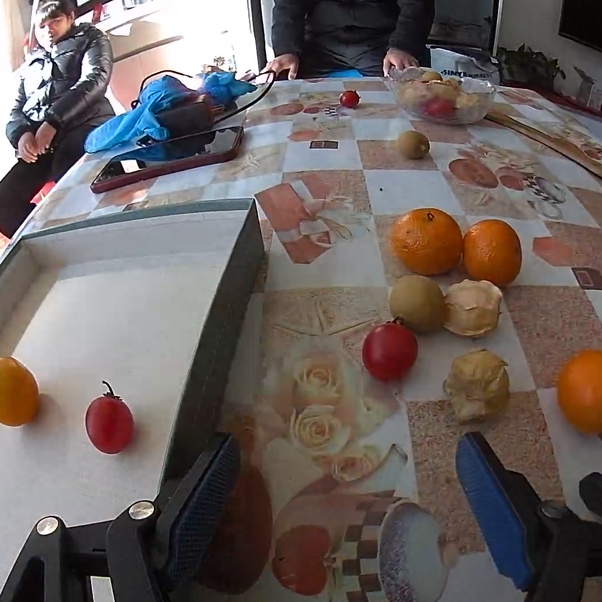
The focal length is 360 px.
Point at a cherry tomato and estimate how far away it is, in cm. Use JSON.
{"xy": [389, 348], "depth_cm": 13.9}
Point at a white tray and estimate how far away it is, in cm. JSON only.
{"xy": [95, 301], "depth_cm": 18.0}
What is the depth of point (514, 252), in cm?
16.4
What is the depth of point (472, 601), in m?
0.098
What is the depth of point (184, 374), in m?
0.151
